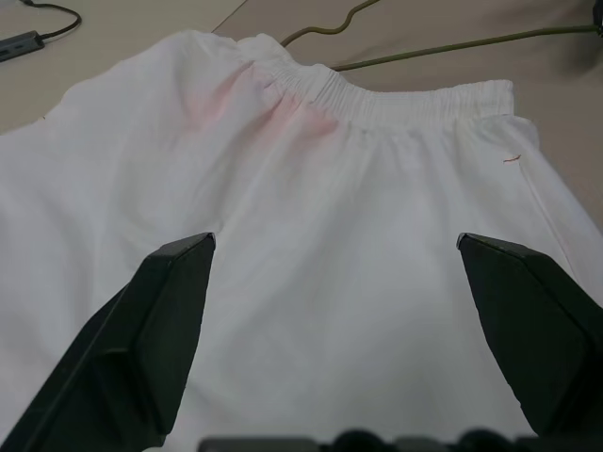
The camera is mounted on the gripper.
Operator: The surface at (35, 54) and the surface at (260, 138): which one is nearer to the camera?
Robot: The surface at (260, 138) is closer.
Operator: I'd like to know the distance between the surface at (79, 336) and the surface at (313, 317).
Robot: It comes to 0.135 metres.
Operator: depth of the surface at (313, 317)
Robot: About 0.189 metres.
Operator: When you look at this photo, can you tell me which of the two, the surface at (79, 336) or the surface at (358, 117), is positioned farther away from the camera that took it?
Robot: That would be the surface at (358, 117).
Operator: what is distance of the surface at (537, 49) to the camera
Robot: Maybe 0.319 metres.
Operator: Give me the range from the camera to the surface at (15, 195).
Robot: The depth is 0.270 metres.
